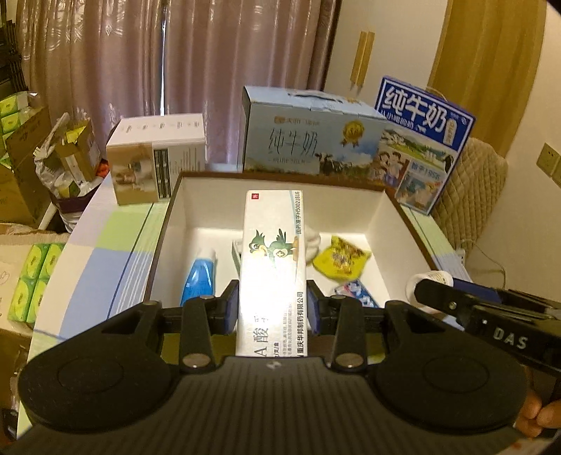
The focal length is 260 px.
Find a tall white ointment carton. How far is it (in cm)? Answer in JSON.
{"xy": [274, 266], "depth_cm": 14.8}
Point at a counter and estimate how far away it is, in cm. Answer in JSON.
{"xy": [102, 252], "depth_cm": 36.8}
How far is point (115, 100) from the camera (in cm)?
111.9
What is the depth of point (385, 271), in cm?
41.8
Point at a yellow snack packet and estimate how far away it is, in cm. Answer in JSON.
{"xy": [342, 259], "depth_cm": 42.3}
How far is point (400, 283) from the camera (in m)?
0.374
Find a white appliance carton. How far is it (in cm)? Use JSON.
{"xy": [158, 161], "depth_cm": 41.7}
